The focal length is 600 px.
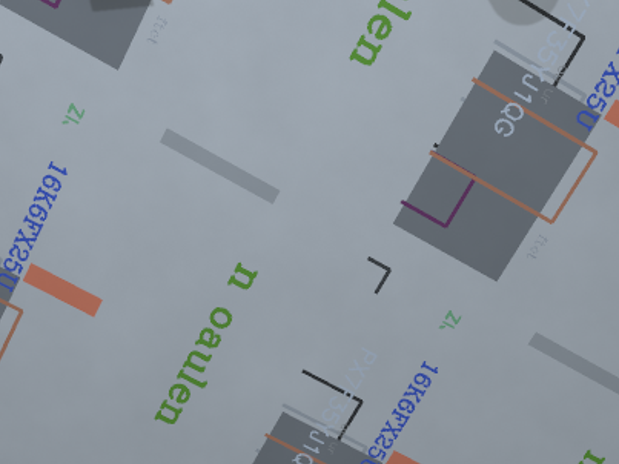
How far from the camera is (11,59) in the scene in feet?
1.112

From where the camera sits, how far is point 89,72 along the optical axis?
13.28 inches

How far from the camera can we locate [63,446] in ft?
1.253

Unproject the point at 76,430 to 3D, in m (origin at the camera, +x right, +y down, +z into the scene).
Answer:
(-0.142, 0.123, 0.379)

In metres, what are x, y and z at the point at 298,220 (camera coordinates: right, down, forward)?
(-0.005, -0.006, 0.344)

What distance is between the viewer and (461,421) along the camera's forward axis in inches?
14.21

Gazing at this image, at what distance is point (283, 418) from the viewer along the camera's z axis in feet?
1.209

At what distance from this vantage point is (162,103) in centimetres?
33.8

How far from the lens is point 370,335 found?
354 mm

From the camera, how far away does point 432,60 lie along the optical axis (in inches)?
12.69

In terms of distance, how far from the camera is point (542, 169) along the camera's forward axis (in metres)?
0.329
